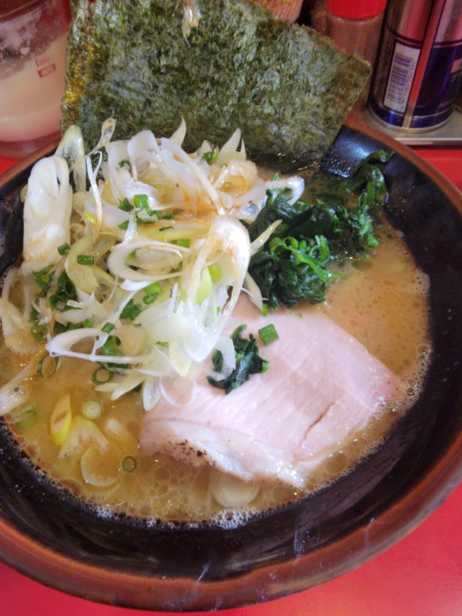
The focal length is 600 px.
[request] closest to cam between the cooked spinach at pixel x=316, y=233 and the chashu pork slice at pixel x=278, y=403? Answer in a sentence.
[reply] Depth-wise, of the cooked spinach at pixel x=316, y=233 and the chashu pork slice at pixel x=278, y=403, the nearer is the chashu pork slice.
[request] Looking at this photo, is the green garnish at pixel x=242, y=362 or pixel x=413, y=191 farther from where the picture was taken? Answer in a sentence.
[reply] Of the green garnish at pixel x=242, y=362 and pixel x=413, y=191, the one with the larger depth is pixel x=413, y=191.
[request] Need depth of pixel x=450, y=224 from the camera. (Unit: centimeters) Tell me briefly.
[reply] Along the camera's viewing axis, pixel x=450, y=224 is 25.4 cm out.
